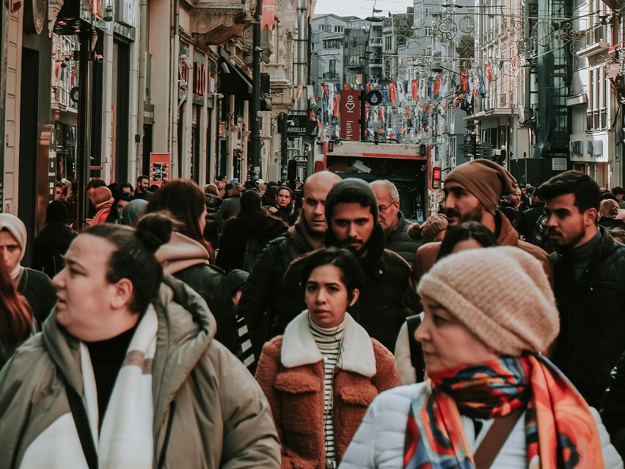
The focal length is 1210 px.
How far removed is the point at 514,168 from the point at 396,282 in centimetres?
6210

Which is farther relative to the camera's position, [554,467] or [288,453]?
[288,453]

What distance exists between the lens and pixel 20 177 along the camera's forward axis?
16931 mm

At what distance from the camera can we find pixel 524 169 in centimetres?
6328

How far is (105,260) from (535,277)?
4.06 ft

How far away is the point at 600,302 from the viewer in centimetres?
619

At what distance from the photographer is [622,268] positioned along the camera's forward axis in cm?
623

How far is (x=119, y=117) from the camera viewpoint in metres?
25.0

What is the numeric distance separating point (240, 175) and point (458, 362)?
47678 mm

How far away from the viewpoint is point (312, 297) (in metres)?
5.17

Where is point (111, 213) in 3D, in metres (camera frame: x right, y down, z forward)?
(-2.59, -0.27, 15.70)

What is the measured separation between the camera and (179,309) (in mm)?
3577

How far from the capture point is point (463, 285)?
2.90 m

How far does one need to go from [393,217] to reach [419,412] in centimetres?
516

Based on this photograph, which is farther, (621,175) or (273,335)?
(621,175)

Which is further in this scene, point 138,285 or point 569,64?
point 569,64

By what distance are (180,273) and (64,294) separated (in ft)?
7.05

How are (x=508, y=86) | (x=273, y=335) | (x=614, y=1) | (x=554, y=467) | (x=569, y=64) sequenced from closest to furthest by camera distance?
(x=554, y=467) → (x=273, y=335) → (x=614, y=1) → (x=569, y=64) → (x=508, y=86)

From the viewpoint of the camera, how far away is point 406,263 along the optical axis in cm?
627

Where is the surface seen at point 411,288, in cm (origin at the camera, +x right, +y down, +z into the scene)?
(50, 28, 616)

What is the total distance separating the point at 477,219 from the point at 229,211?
11194 millimetres

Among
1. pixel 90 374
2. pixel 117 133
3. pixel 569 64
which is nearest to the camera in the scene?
pixel 90 374

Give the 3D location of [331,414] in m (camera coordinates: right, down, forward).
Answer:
(0.08, 0.74, 5.00)
